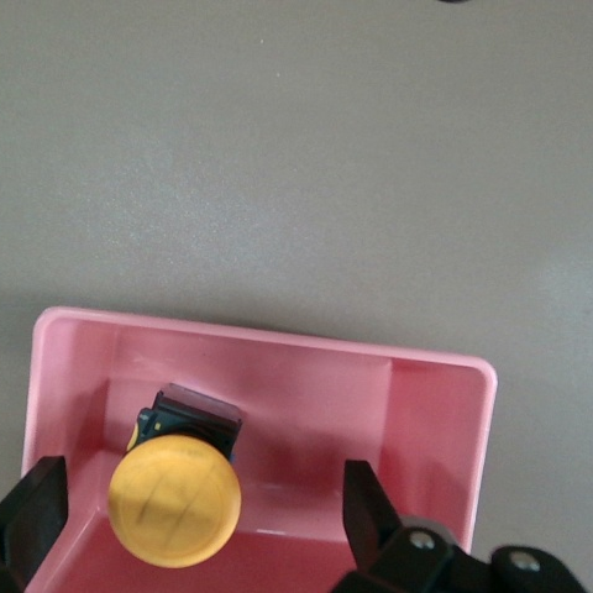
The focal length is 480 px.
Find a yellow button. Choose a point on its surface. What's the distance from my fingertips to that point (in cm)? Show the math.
Where the fingertips would meet: pixel (210, 472), depth ≈ 16.4 cm
Yellow button: pixel (173, 487), depth ≈ 13.3 cm
Ahead = object depth − fingertip depth = 13.3 − 16.4 = -3.1 cm
Right of the fingertips ≈ -0.8 cm
Down from the fingertips ≈ -0.7 cm
Distance = √(ahead² + right² + down²) = √((-3.1)² + (-0.8)² + (-0.7)²) = 3.3 cm
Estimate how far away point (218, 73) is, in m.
0.210
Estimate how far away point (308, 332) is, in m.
0.216
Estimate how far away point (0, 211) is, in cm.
21.0
